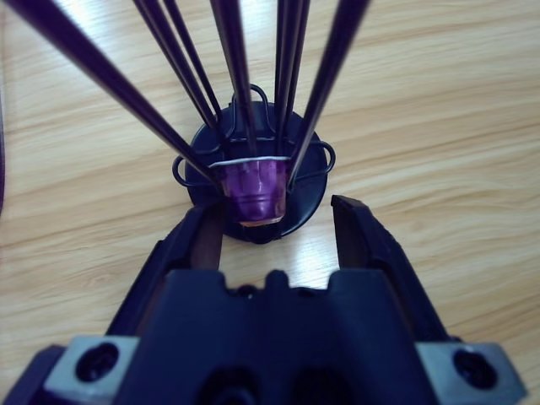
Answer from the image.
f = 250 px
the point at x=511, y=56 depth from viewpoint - 214 millimetres
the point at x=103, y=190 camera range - 197 millimetres
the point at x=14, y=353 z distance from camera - 185 millimetres
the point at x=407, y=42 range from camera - 212 millimetres
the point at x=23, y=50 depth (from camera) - 202 millimetres
